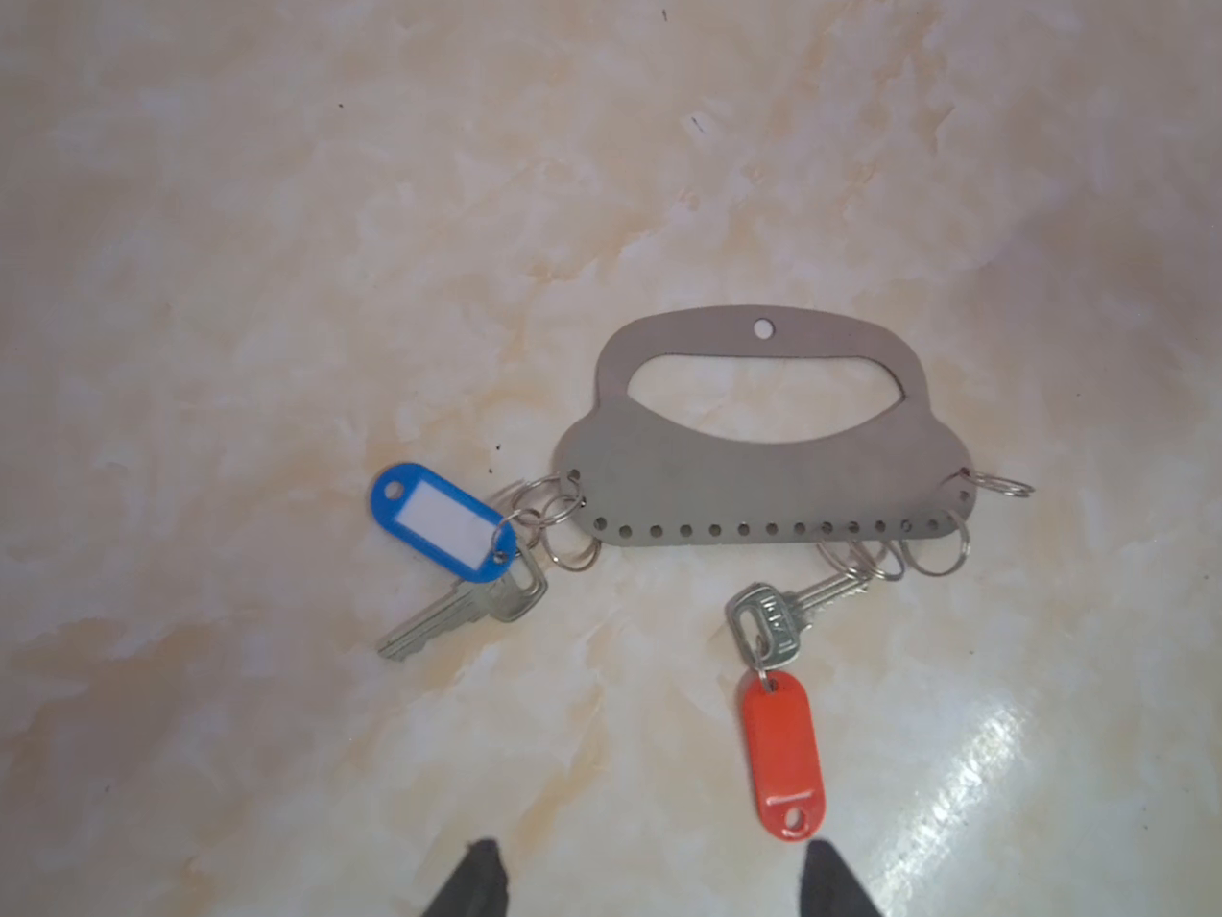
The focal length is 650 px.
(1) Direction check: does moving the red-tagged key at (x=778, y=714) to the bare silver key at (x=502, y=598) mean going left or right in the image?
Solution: Left.
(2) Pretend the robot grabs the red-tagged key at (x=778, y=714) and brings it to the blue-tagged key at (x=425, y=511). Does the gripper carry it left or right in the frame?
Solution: Left.
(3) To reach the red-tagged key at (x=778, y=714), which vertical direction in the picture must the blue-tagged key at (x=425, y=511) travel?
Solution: Down.
